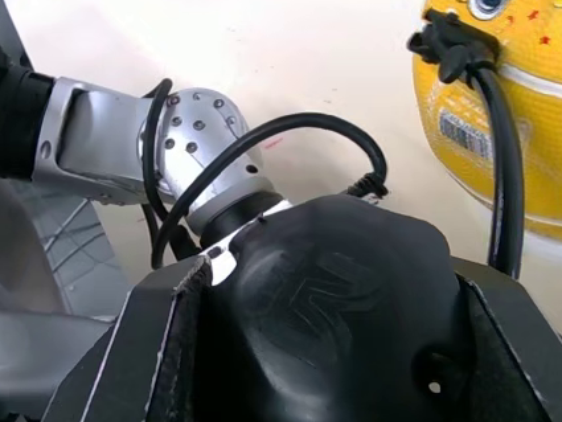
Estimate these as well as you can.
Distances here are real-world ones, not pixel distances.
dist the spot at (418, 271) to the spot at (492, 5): 15.7 centimetres.
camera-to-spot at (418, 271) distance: 8.0 centimetres.
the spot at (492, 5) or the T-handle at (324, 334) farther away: The spot at (492, 5).
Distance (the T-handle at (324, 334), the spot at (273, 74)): 36.5 centimetres.
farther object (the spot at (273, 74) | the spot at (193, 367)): The spot at (273, 74).
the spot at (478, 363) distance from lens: 7.5 centimetres.
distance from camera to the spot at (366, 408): 6.8 centimetres.
